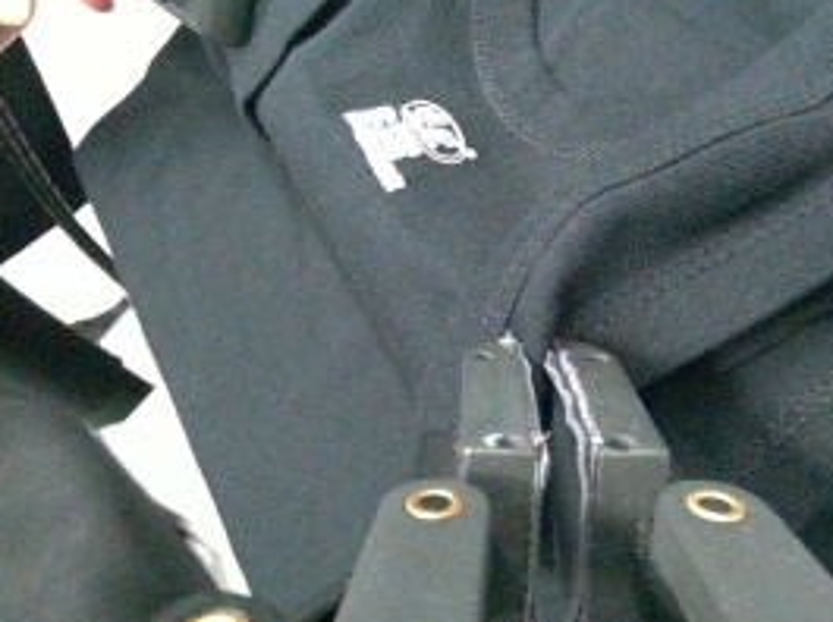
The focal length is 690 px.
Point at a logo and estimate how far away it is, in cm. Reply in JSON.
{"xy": [413, 130], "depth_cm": 17.0}
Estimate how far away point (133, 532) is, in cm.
26.6
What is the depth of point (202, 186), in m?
0.235
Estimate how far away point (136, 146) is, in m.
0.261
